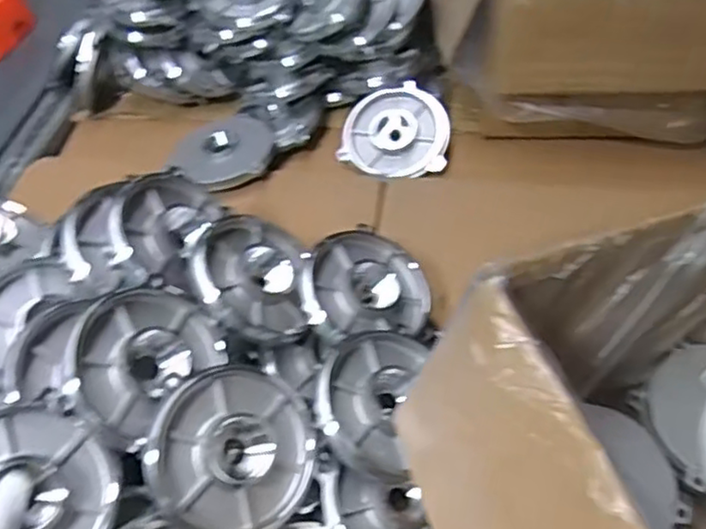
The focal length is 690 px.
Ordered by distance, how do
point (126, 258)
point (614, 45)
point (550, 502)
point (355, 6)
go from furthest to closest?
point (355, 6), point (614, 45), point (126, 258), point (550, 502)

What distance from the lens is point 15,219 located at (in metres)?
0.684

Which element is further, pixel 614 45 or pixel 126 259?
pixel 614 45

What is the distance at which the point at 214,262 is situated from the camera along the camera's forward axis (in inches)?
21.09

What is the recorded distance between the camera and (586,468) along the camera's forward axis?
30.8 centimetres

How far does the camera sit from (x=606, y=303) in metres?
0.441

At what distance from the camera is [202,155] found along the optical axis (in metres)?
0.764

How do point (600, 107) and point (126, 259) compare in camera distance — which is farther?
point (600, 107)

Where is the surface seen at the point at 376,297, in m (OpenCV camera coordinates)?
(0.019, 0.028, 0.571)

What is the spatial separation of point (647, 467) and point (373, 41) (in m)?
0.554

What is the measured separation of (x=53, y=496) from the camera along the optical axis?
421 millimetres

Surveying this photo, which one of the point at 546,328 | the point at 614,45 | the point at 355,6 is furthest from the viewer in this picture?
the point at 355,6

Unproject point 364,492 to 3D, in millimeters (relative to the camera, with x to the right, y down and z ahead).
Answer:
(8, 162, 491)

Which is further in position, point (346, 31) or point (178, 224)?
point (346, 31)

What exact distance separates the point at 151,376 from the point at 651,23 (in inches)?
21.91

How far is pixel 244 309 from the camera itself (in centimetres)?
53.4

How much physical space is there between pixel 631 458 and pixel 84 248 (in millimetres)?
434

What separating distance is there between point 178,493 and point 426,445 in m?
0.163

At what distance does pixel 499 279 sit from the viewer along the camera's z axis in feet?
1.237

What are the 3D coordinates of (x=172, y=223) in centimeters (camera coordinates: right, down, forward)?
(-14.1, -3.2, 54.0)

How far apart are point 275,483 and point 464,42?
0.489 m

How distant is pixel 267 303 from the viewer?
55.5 centimetres

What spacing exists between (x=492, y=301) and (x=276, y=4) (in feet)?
1.802
